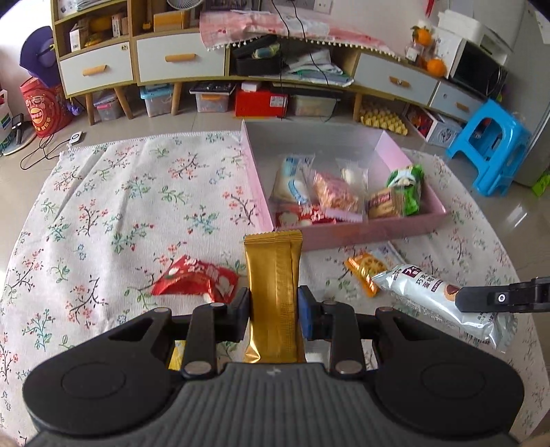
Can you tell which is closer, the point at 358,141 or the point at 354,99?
the point at 358,141

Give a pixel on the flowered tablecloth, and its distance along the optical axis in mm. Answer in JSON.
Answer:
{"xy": [103, 213], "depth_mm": 267}

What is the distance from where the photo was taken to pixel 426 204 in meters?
0.33

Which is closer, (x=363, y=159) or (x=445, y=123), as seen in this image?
(x=363, y=159)

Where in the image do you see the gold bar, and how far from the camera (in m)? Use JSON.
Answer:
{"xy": [273, 295], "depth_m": 0.131}

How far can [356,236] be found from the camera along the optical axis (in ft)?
0.89

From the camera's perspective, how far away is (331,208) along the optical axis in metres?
0.25

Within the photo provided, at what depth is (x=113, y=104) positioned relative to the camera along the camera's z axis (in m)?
0.90

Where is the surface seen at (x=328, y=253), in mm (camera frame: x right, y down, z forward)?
(61, 21, 278)

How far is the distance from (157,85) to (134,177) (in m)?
0.89

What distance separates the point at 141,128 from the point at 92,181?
81.0cm

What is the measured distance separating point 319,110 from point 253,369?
120.7 centimetres

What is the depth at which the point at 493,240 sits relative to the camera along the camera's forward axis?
33.3cm

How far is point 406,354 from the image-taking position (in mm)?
61

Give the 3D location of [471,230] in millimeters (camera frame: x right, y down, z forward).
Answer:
(342, -5, 343)

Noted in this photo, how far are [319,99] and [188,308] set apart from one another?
1.10 m

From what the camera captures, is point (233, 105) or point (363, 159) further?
point (233, 105)

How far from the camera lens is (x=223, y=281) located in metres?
0.22

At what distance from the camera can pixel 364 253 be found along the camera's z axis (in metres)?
0.28
